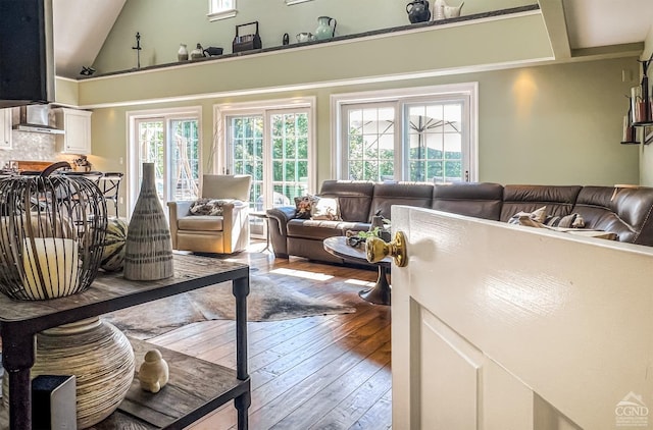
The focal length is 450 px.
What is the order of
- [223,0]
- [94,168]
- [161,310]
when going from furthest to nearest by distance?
[94,168]
[223,0]
[161,310]

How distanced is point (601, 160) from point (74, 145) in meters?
8.37

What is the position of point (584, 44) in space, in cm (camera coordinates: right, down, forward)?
(244, -162, 430)

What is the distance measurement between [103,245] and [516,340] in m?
0.91

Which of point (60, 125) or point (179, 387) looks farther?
point (60, 125)

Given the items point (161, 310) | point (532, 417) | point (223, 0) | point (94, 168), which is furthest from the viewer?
point (94, 168)

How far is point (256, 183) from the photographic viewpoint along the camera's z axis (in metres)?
7.12

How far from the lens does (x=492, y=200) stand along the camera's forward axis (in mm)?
4766

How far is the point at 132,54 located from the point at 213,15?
194 centimetres

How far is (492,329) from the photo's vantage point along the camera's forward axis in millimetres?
502

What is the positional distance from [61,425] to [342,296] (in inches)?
120

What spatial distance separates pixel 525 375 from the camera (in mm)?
440

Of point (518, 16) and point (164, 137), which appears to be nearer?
point (518, 16)

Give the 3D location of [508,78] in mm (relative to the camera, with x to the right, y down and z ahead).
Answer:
(2051, -1534, 5105)

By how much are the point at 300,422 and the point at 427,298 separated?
4.76 ft

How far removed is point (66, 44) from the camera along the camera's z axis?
7.97m

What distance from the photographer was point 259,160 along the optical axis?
23.2 feet

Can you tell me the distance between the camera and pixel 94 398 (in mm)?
1038

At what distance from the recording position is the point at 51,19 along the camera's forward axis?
1575 millimetres

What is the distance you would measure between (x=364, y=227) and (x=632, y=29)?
9.74 feet

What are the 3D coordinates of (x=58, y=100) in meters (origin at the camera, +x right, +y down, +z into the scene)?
(-4.57, -1.96, 7.73)

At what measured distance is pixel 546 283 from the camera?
1.32ft
